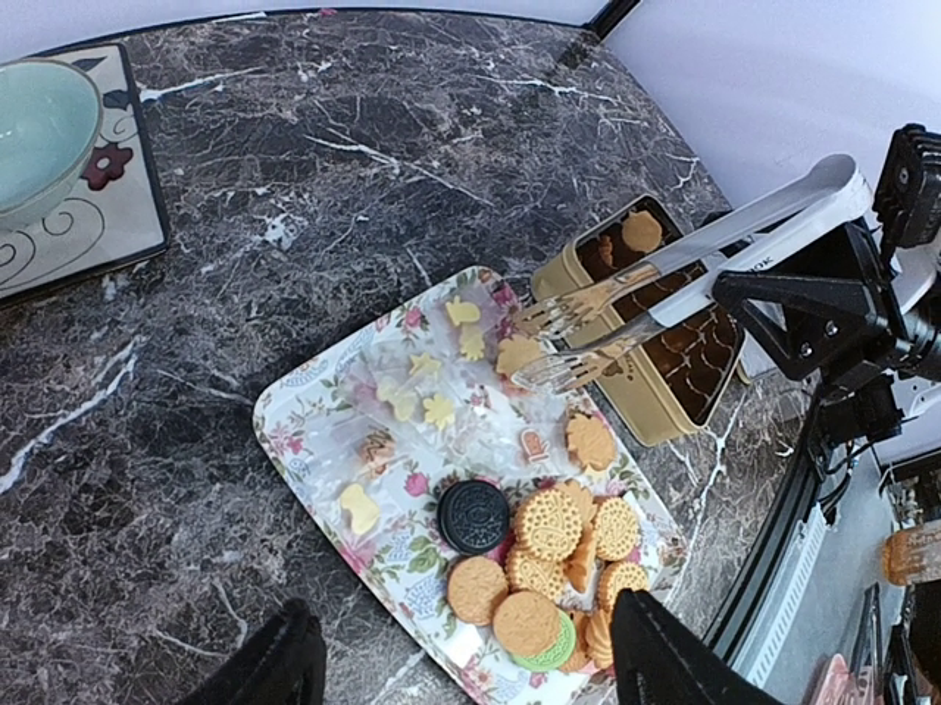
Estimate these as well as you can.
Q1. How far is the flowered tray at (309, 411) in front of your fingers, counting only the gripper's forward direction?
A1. approximately 179 mm

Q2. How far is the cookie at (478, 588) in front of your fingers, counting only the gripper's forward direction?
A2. approximately 136 mm

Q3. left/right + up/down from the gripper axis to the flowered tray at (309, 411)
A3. left by 88 mm, then down by 56 mm

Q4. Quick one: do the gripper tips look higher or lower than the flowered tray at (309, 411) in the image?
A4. lower

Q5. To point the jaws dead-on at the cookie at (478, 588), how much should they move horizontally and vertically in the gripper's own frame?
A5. right by 9 mm, then down by 153 mm

